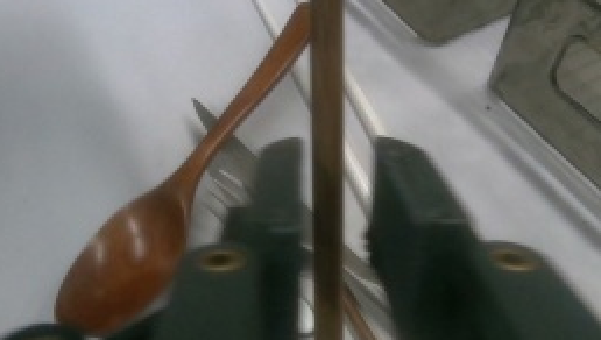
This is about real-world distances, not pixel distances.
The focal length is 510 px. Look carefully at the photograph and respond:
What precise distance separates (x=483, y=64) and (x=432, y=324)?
23.2 centimetres

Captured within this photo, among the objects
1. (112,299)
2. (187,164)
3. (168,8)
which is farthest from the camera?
(168,8)

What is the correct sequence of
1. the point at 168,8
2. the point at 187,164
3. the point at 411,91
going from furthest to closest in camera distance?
the point at 168,8
the point at 411,91
the point at 187,164

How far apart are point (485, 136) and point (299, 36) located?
0.343 ft

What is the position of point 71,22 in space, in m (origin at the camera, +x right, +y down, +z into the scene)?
(-0.144, -0.093, 0.311)

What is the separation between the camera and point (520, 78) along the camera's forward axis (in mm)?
243

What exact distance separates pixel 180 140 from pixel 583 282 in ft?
0.63

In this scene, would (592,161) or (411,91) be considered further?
(411,91)

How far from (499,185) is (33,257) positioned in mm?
212

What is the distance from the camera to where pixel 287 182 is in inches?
3.50

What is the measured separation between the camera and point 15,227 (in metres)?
0.23

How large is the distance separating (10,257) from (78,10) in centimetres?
17.1

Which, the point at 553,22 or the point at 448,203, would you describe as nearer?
the point at 448,203

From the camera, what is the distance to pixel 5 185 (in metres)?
0.24

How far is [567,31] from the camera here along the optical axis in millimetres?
206

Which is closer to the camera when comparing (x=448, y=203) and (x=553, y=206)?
(x=448, y=203)

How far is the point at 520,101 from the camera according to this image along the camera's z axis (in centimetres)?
25.0

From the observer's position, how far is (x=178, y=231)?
8.18 inches

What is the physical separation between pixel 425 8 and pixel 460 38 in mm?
32

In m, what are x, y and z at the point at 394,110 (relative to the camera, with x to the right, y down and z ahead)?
(0.049, -0.031, 0.264)

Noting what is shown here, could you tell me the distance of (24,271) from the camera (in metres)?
0.22

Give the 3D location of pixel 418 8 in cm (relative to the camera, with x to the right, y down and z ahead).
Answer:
(6.6, -9.2, 28.2)

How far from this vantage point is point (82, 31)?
306mm
